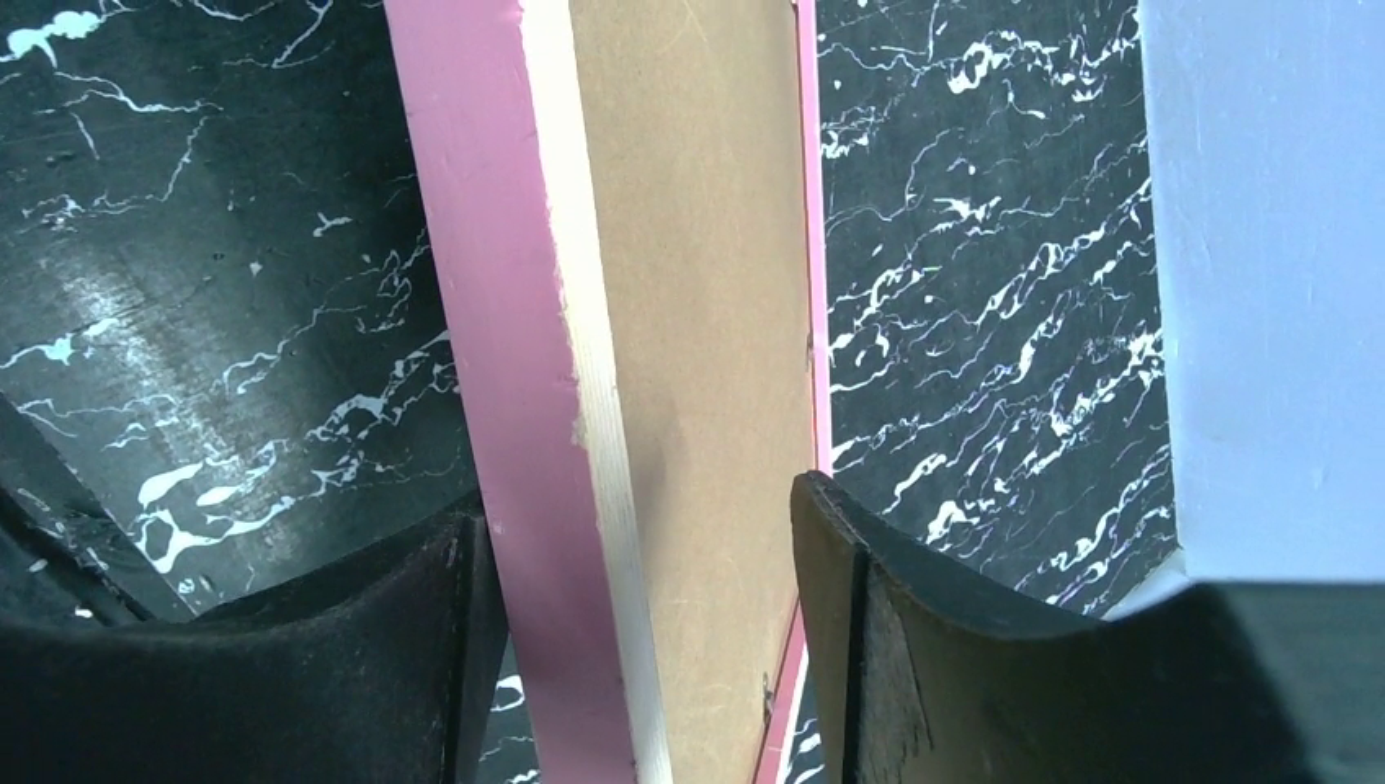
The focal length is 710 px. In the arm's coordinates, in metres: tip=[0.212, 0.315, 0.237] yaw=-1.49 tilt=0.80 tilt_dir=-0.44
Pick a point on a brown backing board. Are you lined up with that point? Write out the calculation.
Brown backing board: at (685, 232)
Spot straight below the gripper: (461, 355)
Gap right in the image ~ 0.026 m
Gap up in the image ~ 0.053 m
Image right, in the arm's axes = (cos(yaw), sin(yaw)) = (cos(-1.49), sin(-1.49)) = (0.081, -0.997)
Image up, in the arm's axes = (-sin(yaw), cos(yaw)) = (0.997, 0.081)
Move = gap right * image right + gap up * image up = 0.026 * (0.081, -0.997) + 0.053 * (0.997, 0.081) = (0.055, -0.022) m
Target = tip + move = (0.212, 0.315) + (0.055, -0.022) = (0.267, 0.293) m
Length of the move = sqrt(0.055**2 + (-0.022)**2) = 0.059 m
Lined up (within 0.02 m)? 0.059 >= 0.02, so no
